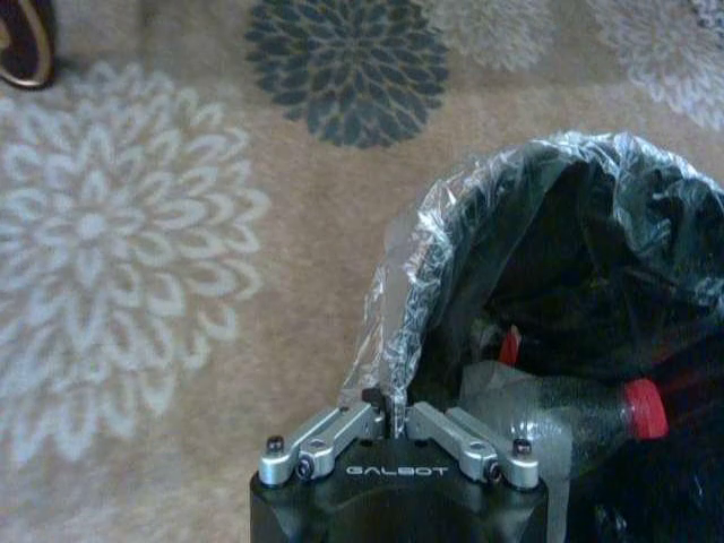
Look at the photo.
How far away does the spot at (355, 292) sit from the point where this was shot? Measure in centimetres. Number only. 51.2
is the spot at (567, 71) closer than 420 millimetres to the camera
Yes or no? no
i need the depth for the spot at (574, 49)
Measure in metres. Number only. 0.785
